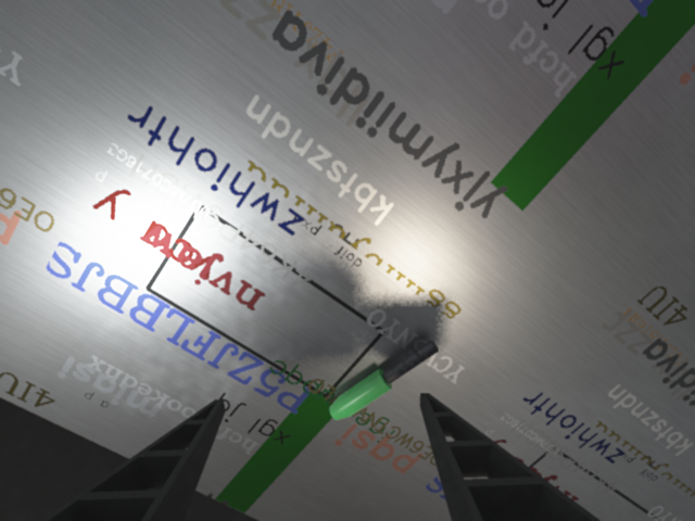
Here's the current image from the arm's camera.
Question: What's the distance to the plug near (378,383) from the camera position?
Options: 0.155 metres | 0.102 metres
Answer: 0.155 metres

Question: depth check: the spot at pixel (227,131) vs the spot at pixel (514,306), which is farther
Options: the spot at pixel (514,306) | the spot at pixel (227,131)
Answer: the spot at pixel (514,306)

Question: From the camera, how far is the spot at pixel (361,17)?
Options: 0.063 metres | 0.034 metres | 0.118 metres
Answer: 0.118 metres

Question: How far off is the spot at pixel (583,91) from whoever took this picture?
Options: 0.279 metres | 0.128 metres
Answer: 0.128 metres

